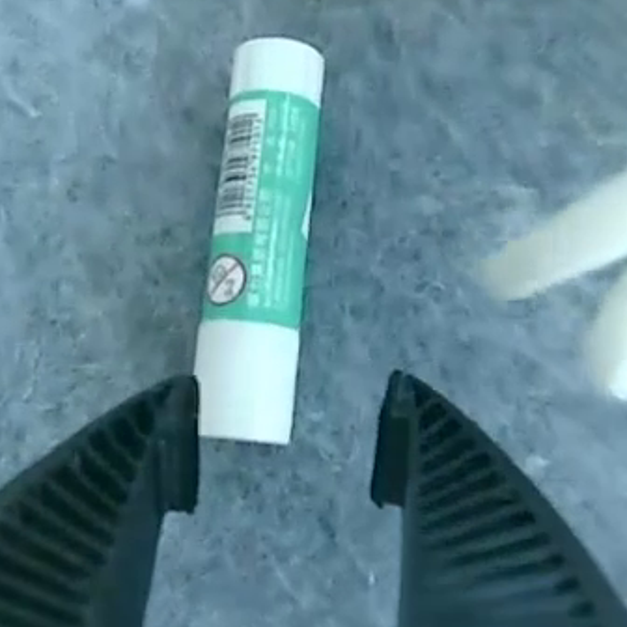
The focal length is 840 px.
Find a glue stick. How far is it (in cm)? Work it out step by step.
Location: (267, 232)
Edge pixels: (239, 441), (275, 38)
Size in pixels = sqrt((275 - 239)^2 + (441 - 38)^2) = 405 px
Physical size ≈ 8.2 cm
Distance = focal length * physical size / size in pixels = 840 * 8.2 / 405 = 17.0 cm
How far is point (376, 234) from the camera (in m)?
0.173
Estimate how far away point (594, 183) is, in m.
0.168
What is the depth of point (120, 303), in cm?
17.9
